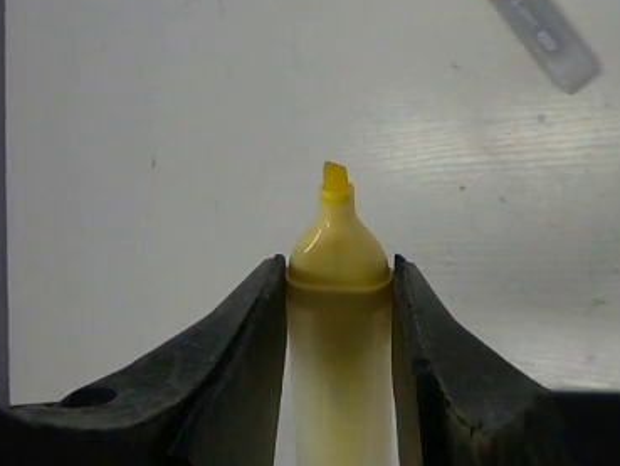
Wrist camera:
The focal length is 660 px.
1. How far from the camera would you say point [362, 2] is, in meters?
0.436
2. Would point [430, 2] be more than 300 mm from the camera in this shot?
Yes.
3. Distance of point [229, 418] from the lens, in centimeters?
8.5
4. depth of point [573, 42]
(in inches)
13.8
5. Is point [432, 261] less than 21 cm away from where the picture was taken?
No.
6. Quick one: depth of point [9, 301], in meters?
0.699
